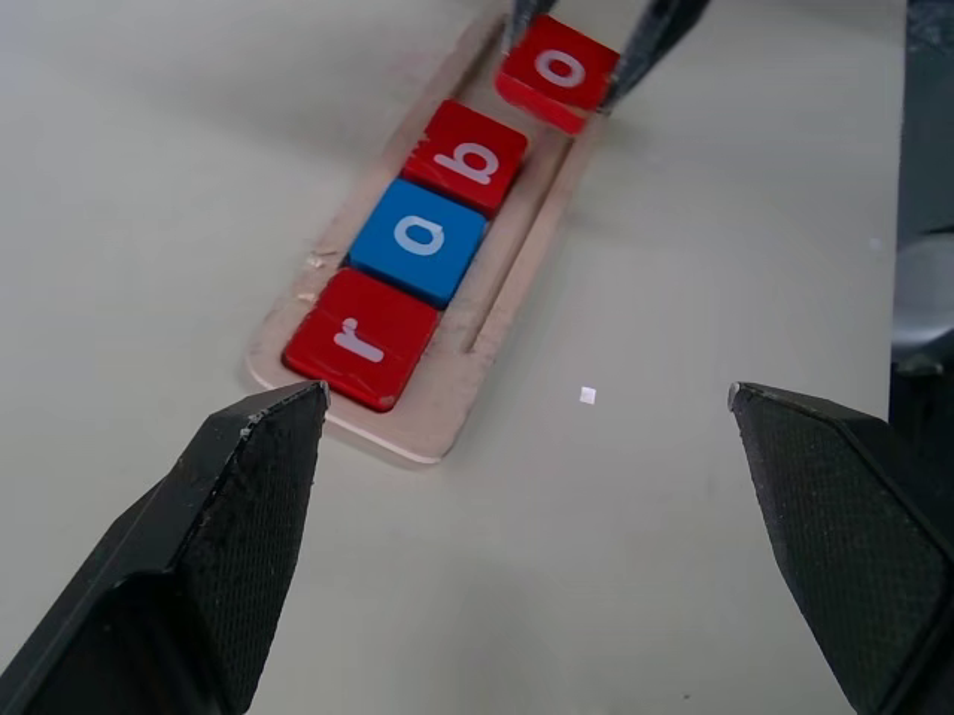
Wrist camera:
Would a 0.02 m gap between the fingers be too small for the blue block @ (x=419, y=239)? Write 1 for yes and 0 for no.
1
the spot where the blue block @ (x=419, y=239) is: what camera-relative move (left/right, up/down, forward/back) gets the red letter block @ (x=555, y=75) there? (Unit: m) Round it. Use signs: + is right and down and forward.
-0.04, +0.05, +0.00
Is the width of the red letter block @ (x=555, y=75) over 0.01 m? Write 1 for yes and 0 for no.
1
